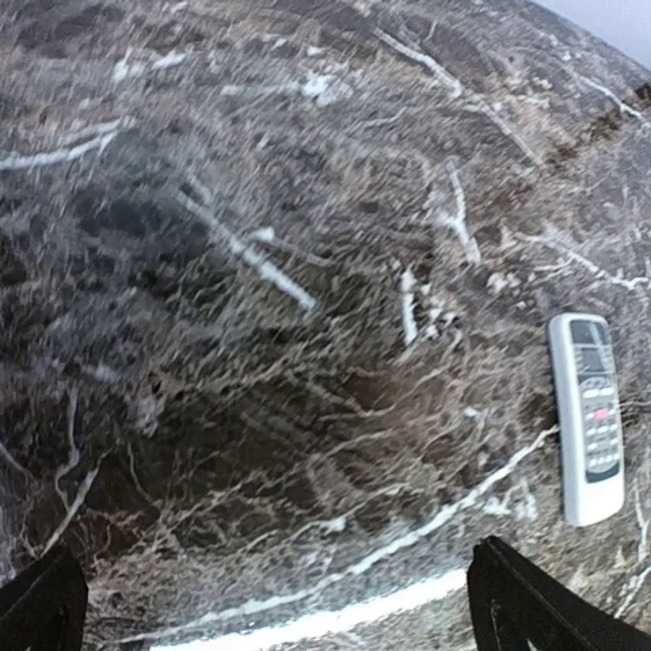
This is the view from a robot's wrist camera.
Operator: does the white remote control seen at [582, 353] fall within 10 cm of gripper tips
Write 1 for yes and 0 for no.
Robot: 0
